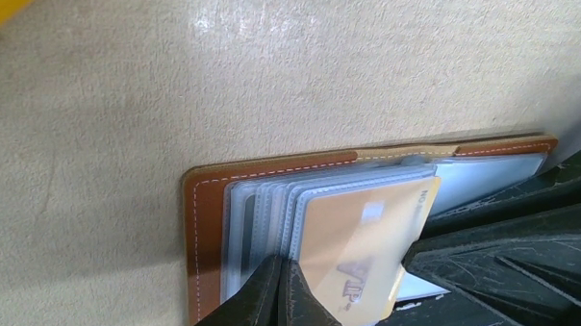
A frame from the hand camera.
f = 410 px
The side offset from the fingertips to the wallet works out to 2.0 cm left.
